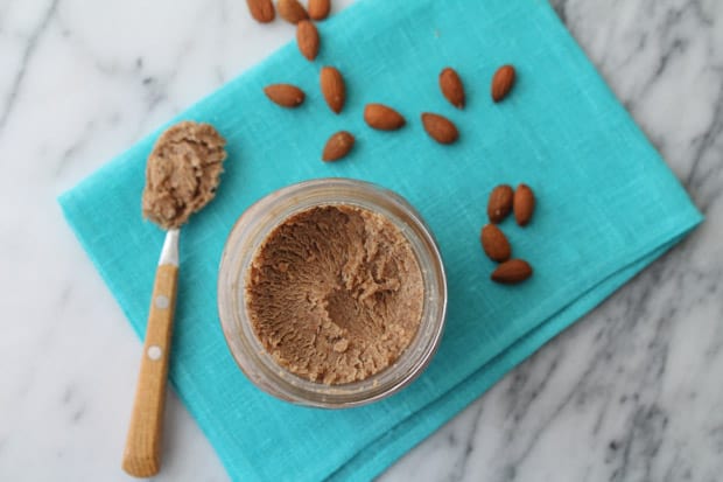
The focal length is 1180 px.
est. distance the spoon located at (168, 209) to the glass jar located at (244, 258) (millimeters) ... 50
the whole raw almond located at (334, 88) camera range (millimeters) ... 537
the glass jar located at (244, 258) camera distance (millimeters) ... 501
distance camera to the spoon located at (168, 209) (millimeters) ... 528
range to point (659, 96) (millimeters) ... 554
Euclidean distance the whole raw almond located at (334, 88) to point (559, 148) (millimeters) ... 107
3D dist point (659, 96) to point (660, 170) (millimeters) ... 38
